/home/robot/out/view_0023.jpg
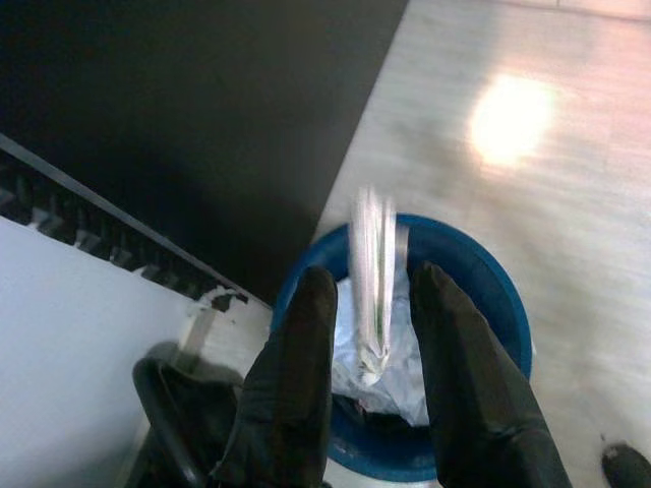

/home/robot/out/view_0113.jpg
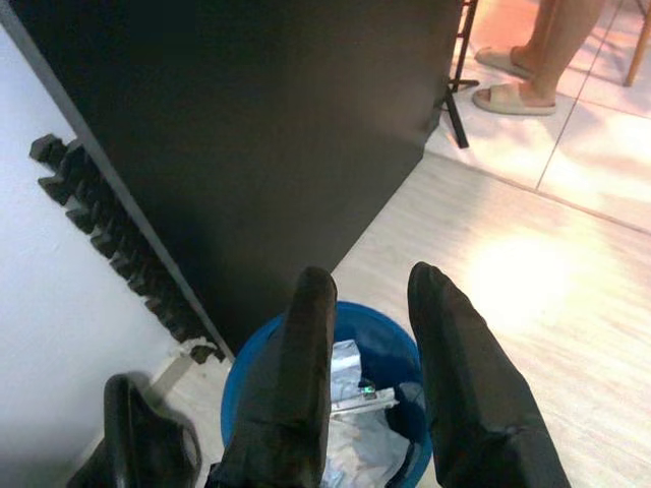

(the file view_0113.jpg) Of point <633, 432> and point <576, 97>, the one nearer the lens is point <633, 432>.
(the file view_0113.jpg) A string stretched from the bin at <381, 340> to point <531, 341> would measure 16 in.
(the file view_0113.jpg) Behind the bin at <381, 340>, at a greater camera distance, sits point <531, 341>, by 9 in.
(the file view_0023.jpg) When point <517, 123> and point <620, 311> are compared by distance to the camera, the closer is point <620, 311>.
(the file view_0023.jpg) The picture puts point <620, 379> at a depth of 26 in.
